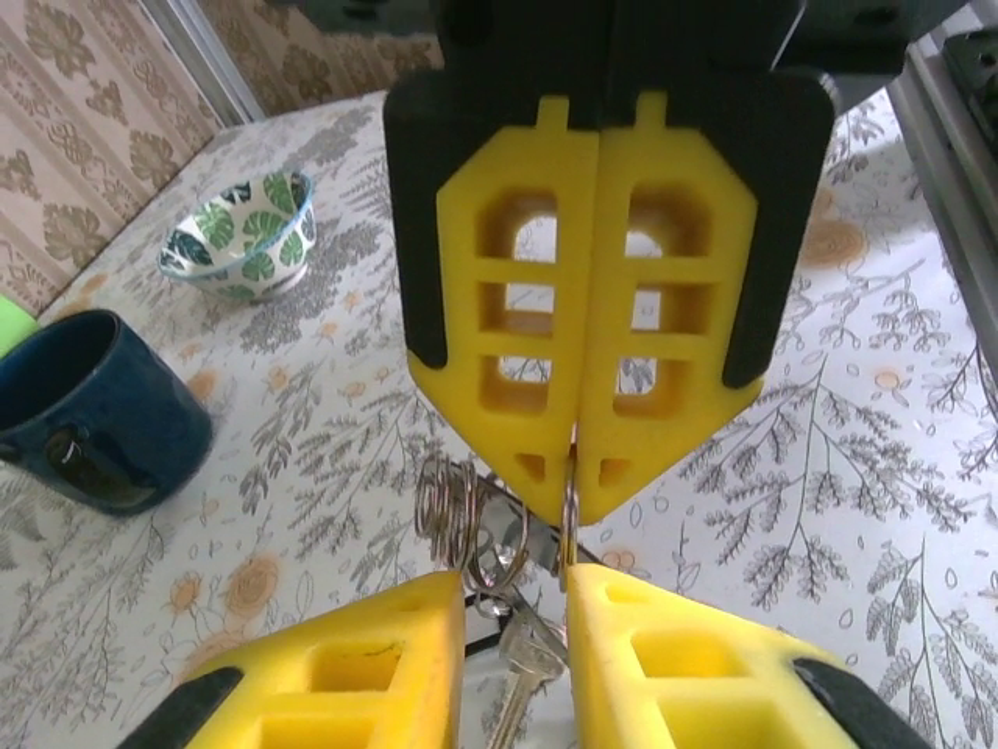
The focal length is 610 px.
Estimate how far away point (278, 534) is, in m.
0.301
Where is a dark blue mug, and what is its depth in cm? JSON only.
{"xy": [99, 420], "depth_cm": 29.4}
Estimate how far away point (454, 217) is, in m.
0.080
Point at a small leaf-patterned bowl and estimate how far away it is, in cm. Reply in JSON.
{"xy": [261, 253], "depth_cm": 39.6}
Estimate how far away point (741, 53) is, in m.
0.068
